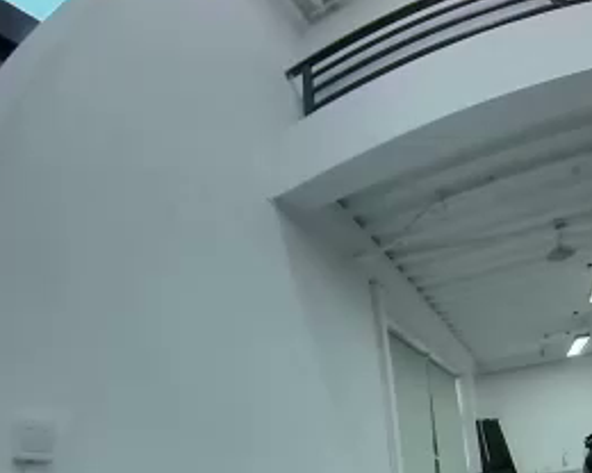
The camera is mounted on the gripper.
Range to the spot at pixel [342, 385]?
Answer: 1.635 meters
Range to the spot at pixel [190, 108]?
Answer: 1.485 meters
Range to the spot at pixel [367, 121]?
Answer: 1.579 meters
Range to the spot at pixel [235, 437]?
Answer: 0.965 meters
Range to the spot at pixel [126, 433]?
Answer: 0.717 meters
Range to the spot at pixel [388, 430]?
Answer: 1.862 meters
